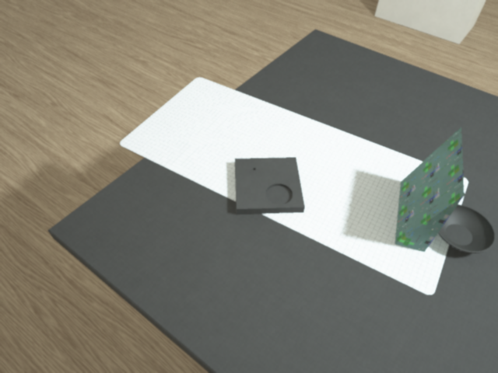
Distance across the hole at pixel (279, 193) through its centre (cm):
4.8
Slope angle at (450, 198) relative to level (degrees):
72
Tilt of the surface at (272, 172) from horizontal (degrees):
0
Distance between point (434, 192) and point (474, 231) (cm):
13.1
